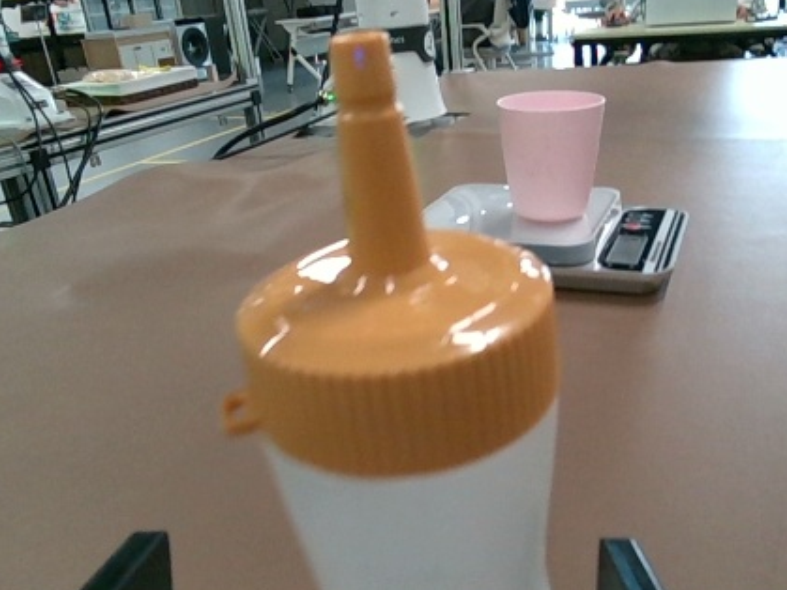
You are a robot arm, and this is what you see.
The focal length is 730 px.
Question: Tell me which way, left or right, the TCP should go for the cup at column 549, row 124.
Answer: right

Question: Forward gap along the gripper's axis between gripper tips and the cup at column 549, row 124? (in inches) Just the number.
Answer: 13.3

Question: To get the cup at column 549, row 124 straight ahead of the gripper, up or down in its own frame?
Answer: up

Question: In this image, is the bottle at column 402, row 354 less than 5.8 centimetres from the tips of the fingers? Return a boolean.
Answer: false

